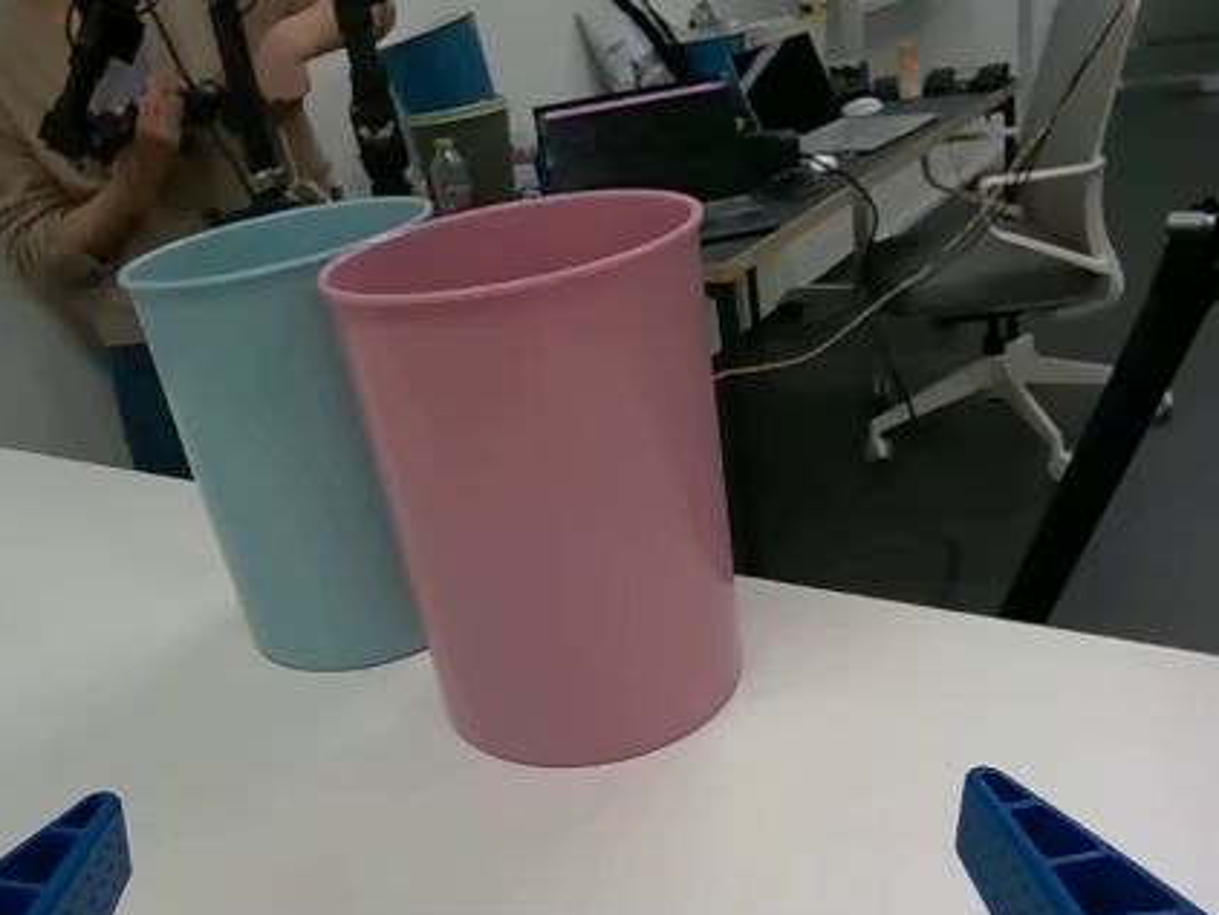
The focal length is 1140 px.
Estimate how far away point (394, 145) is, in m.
1.209
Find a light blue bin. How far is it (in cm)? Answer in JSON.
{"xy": [261, 399], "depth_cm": 53.6}
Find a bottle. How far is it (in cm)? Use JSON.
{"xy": [446, 160], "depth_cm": 158.1}
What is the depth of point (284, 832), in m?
0.488
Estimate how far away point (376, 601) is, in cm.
58.9
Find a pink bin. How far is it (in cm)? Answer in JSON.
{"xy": [547, 431], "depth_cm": 43.0}
